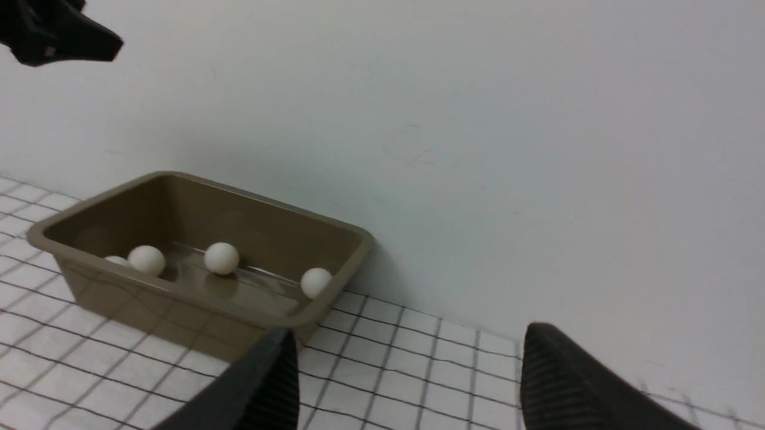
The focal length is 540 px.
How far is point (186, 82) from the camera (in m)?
0.663
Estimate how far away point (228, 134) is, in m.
0.676
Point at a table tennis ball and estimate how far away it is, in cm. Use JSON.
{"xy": [222, 254], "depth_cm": 67.0}
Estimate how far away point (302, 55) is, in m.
0.609
